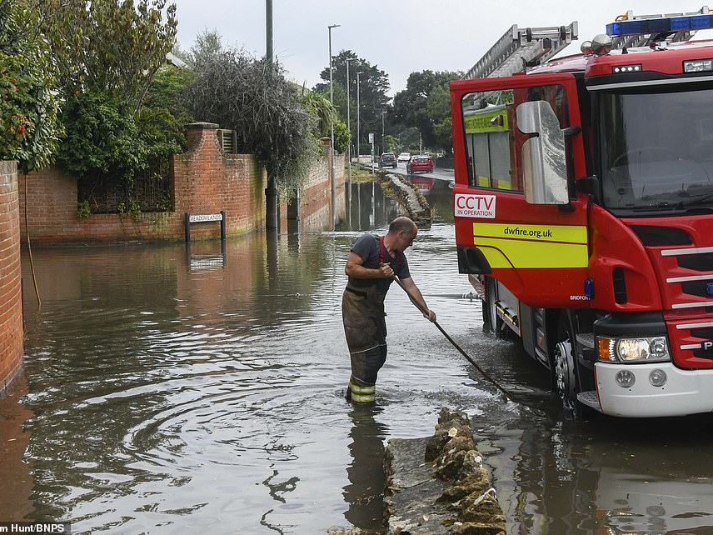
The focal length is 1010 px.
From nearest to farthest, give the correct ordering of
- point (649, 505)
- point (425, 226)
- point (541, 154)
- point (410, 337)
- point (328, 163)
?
1. point (649, 505)
2. point (541, 154)
3. point (410, 337)
4. point (425, 226)
5. point (328, 163)

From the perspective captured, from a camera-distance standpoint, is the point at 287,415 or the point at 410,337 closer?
the point at 287,415

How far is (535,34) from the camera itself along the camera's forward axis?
32.8ft

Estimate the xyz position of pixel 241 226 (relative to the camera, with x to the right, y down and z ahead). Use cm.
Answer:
(-328, -118, 2878)

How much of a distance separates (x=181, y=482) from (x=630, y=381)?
3.13 meters

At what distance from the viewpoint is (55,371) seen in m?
10.4

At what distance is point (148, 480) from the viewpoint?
6.77m

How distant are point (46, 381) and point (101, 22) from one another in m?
16.9

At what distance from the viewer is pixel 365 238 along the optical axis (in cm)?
870

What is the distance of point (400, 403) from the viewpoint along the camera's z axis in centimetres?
896

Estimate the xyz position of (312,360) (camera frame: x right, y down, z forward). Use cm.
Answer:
(-48, 101, 1095)

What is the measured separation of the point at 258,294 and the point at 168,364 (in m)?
5.48

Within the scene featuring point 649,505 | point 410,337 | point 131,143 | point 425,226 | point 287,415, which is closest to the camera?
point 649,505

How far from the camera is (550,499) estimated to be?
619 centimetres

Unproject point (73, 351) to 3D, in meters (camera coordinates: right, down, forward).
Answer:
(-3.23, 0.96, 11.48)

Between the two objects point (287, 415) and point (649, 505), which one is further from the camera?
point (287, 415)

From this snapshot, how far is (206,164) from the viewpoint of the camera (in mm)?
27062

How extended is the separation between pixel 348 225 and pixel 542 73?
28.5 meters

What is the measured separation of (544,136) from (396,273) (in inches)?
83.9

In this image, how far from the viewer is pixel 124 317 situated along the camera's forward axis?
13.8 m

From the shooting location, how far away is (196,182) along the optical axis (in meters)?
26.7

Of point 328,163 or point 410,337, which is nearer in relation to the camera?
point 410,337

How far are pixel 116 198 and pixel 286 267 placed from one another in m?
7.61
